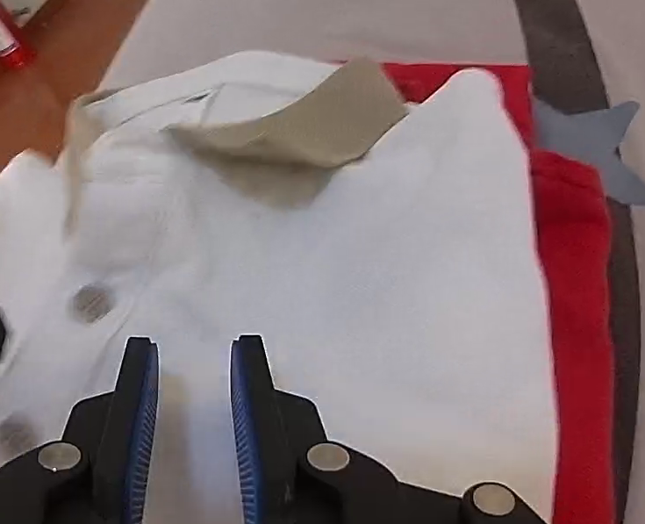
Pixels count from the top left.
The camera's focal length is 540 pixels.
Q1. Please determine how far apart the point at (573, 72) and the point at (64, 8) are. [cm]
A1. About 212.5 cm, straight-line.

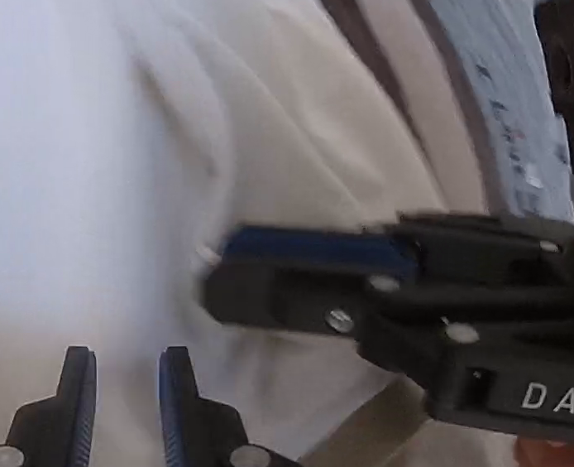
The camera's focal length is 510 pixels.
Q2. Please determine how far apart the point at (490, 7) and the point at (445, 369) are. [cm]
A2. About 52.0 cm, straight-line.

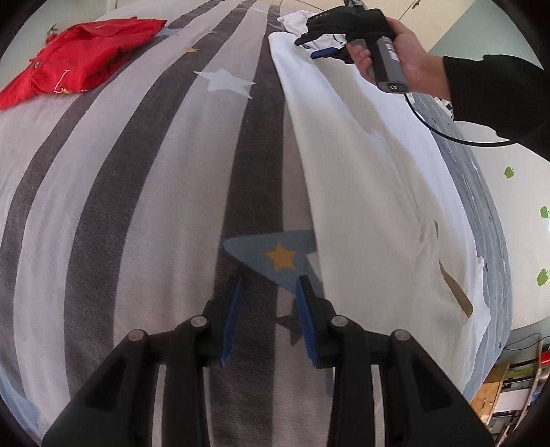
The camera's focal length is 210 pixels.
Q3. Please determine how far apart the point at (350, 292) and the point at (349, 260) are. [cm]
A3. About 2.4 cm, straight-line.

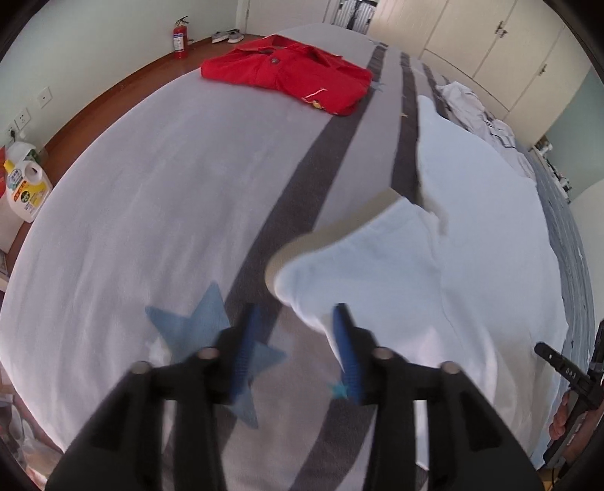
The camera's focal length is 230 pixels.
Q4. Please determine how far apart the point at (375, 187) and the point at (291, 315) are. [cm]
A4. About 16.2 cm, straight-line.

